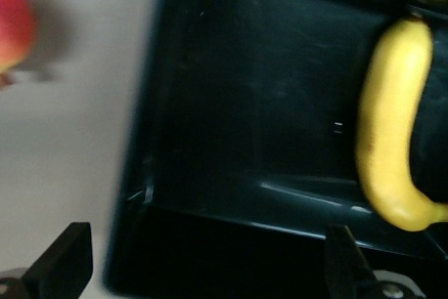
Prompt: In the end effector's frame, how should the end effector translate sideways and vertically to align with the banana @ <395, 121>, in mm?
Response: 133 to the right, 31 up

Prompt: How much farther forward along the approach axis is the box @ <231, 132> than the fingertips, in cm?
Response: 17.6

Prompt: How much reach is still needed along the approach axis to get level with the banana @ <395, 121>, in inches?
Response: 5.5

